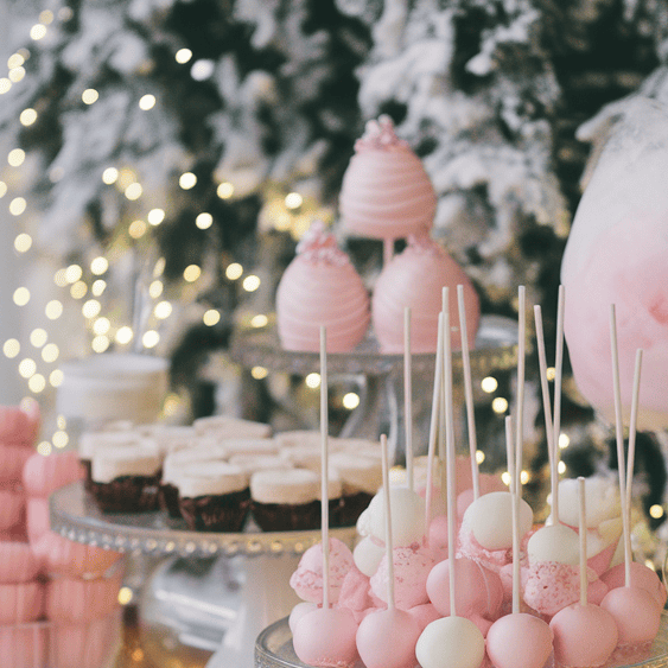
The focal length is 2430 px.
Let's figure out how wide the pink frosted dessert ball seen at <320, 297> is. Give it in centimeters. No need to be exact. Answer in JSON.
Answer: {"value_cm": 7}
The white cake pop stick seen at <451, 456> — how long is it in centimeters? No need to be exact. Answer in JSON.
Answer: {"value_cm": 18}
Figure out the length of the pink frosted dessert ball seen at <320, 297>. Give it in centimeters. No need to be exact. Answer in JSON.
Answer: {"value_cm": 10}
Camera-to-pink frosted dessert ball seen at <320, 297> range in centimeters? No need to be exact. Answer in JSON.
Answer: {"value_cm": 181}
